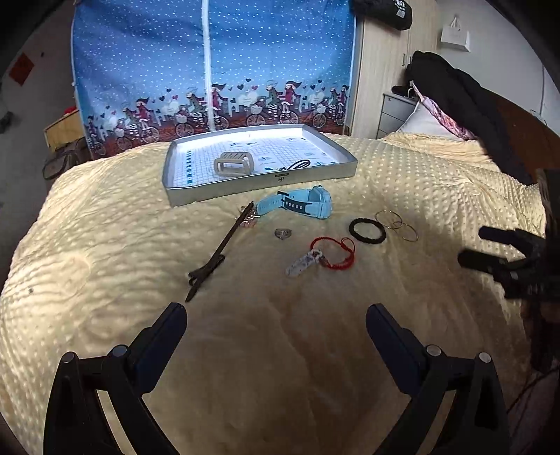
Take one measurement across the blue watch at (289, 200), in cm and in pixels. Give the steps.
True size ≈ 9.7 cm
Edges: (261, 199), (331, 203)
Apparent size = √((331 − 261)² + (203 − 199)²) = 70 px
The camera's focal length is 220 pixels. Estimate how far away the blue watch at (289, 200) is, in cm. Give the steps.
Depth = focal length × true size ÷ apparent size = 220 × 9.7 ÷ 70 = 30.5 cm
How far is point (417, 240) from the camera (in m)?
0.26
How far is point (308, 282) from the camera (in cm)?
19.8
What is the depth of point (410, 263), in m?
0.23
